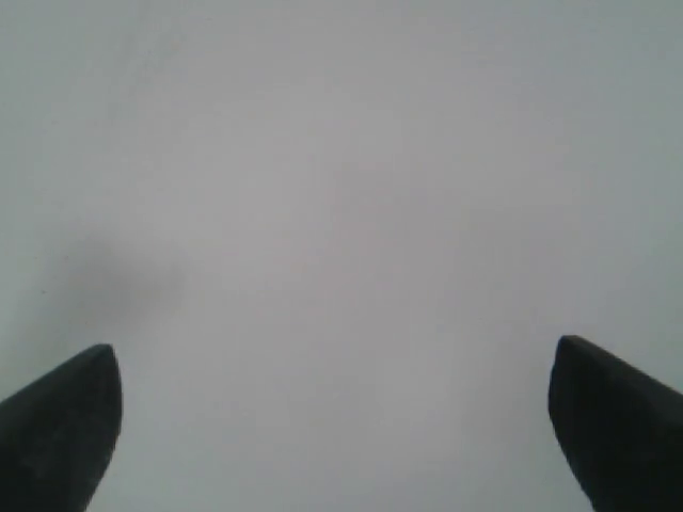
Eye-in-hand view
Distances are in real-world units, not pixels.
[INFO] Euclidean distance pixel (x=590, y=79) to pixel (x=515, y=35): 6 cm
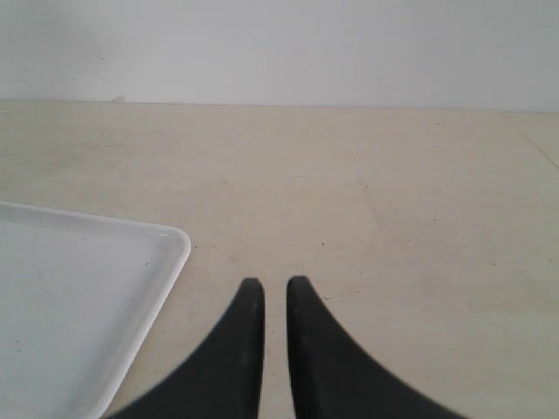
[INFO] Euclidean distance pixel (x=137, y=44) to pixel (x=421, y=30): 41 cm
